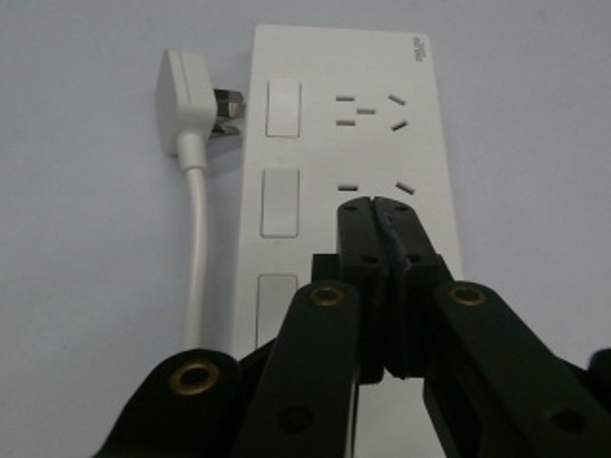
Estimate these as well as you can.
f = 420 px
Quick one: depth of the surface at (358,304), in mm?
71 millimetres.
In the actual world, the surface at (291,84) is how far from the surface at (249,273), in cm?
8.6 centimetres.
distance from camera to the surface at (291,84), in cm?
18.2 centimetres.
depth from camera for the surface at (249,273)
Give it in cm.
15.3 centimetres.
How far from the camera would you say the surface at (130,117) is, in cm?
20.7 centimetres.
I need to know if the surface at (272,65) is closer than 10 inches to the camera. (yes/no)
Yes.
